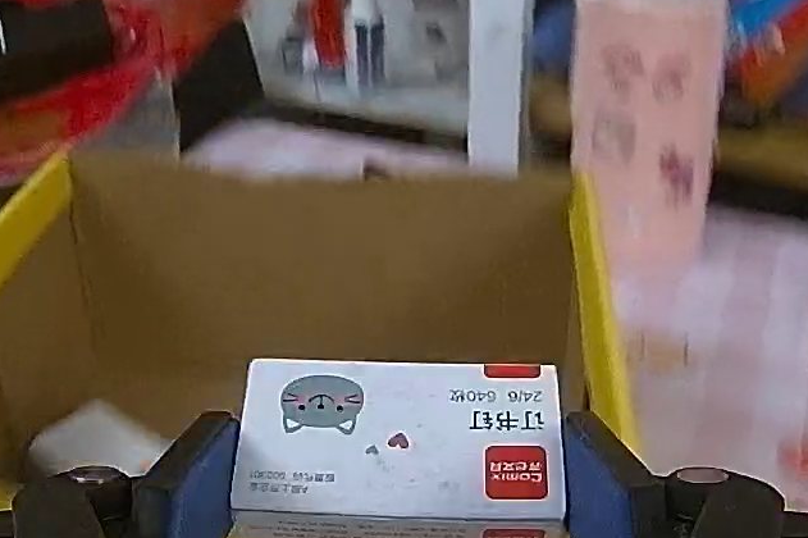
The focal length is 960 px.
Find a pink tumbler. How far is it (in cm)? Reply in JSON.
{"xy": [651, 32], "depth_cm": 48.5}
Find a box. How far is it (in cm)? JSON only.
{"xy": [131, 281], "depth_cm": 43.2}
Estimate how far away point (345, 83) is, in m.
0.806
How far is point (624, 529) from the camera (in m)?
0.100
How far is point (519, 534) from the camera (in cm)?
12.7
